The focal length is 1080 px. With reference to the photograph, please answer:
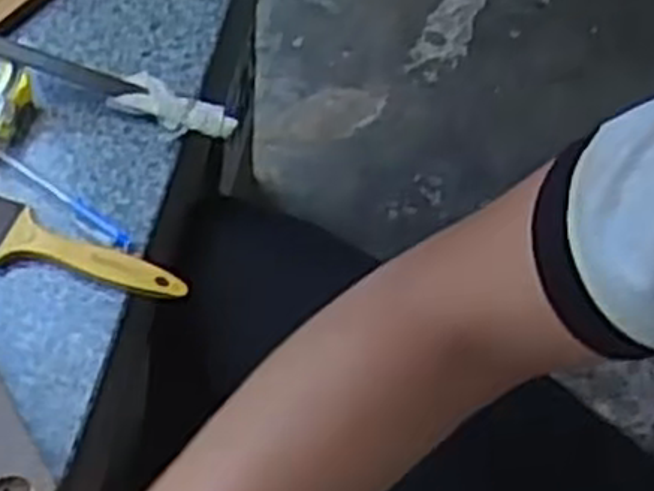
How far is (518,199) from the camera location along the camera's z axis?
0.467 meters

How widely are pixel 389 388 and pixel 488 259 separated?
2.74 inches

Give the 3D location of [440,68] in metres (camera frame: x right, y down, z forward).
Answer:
(0.169, -0.266, 1.630)

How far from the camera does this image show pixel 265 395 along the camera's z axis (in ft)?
1.542

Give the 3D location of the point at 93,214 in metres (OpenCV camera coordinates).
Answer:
(-0.147, -0.019, 0.669)

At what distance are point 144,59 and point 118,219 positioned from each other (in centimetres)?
14.5

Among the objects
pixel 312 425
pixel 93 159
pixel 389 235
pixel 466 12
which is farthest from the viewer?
pixel 466 12

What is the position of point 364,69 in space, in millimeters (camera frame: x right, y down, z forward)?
(56, -265, 1629)

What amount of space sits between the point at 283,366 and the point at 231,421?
3.3 centimetres

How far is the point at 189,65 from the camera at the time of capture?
0.753m

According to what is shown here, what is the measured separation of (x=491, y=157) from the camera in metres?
1.531

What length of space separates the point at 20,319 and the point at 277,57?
3.561 feet

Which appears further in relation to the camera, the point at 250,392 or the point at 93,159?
the point at 93,159

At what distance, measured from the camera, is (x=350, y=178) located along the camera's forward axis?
1.477 m

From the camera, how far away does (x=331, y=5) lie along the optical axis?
5.718ft

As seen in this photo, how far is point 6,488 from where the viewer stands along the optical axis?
0.528 m

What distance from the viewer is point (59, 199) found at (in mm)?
674

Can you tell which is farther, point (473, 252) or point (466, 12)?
point (466, 12)

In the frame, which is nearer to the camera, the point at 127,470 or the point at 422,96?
the point at 127,470

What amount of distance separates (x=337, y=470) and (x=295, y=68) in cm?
122.8

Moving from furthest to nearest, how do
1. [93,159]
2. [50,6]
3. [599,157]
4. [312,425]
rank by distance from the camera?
[50,6] → [93,159] → [312,425] → [599,157]

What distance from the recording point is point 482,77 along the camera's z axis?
1.621m

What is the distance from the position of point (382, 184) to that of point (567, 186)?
3.469 feet
